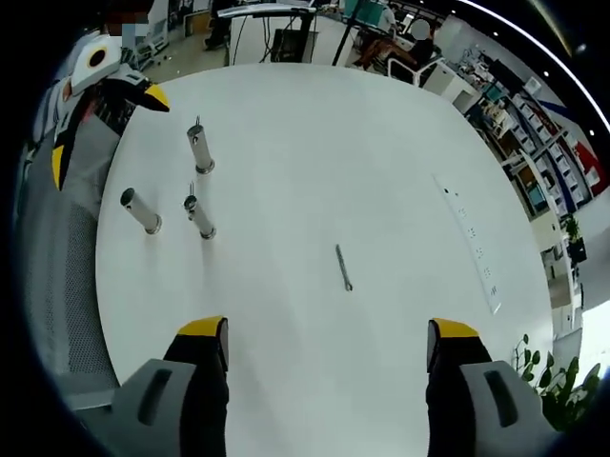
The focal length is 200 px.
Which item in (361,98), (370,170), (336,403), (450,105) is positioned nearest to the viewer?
(336,403)

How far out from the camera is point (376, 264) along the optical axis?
224mm

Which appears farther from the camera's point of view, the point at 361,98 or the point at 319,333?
the point at 361,98

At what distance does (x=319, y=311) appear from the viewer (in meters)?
0.189

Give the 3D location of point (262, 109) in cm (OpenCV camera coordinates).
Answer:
(-9.4, -21.0, 28.7)

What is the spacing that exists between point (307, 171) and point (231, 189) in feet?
0.323

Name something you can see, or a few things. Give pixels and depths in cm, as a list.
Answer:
- loose cotter pin [343, 268]: 21.3 cm

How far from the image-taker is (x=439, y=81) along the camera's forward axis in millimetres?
1998

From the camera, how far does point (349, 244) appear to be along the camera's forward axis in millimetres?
225

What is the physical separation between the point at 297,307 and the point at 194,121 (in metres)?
0.318

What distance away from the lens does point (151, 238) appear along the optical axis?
0.170 m

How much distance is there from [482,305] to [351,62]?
8.030 feet

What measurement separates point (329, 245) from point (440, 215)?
204mm

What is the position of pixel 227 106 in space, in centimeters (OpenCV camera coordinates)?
(-15.7, -22.0, 27.5)

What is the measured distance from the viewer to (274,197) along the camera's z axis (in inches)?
8.89

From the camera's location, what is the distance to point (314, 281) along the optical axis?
0.654 feet

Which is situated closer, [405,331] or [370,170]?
[405,331]

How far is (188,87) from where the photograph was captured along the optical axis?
283 mm
